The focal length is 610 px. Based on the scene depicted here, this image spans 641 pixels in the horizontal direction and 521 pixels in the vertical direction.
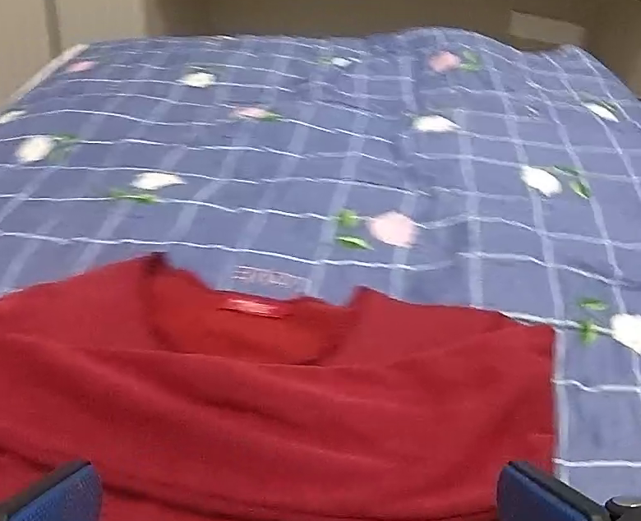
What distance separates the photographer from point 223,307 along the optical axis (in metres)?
0.466

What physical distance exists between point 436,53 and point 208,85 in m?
0.359

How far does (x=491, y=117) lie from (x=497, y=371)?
47.9 centimetres

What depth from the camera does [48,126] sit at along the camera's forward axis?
746mm

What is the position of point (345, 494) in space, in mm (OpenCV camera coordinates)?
(14, 128, 321)

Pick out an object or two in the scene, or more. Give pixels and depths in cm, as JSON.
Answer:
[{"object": "blue checked floral bedspread", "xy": [457, 179], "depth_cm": 64.1}, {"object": "red sweater", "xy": [260, 401], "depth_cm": 37.3}]

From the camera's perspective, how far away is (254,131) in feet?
2.424

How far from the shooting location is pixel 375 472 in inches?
13.29

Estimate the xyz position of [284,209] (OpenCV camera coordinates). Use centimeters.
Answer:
(-3.4, -5.0, 59.6)

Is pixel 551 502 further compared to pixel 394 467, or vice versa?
pixel 394 467

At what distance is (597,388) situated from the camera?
0.399 m

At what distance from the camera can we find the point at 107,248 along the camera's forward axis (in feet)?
1.740

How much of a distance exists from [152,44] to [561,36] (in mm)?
1462

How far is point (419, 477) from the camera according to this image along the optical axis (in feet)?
1.089

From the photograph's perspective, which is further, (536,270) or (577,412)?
(536,270)

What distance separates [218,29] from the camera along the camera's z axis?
190.4 centimetres

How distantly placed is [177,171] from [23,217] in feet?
0.567

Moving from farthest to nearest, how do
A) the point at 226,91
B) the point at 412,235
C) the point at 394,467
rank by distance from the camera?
the point at 226,91
the point at 412,235
the point at 394,467
